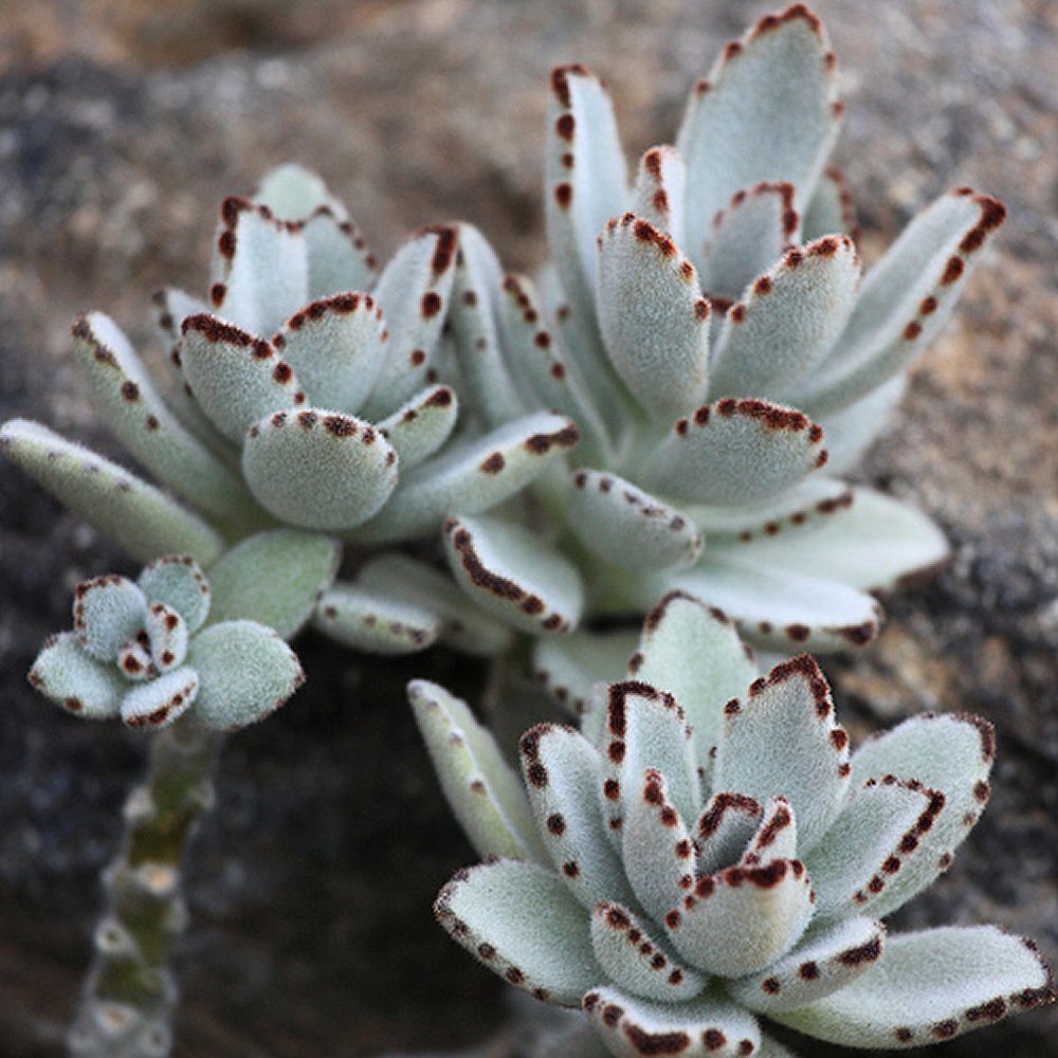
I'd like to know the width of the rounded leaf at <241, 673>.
1.6 cm.
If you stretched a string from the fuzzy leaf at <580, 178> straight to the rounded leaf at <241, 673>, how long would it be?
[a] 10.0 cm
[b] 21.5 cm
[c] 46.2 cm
a
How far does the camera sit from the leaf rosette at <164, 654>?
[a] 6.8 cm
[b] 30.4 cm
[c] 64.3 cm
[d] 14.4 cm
b
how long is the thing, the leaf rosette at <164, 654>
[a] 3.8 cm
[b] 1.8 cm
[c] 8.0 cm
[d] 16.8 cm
a
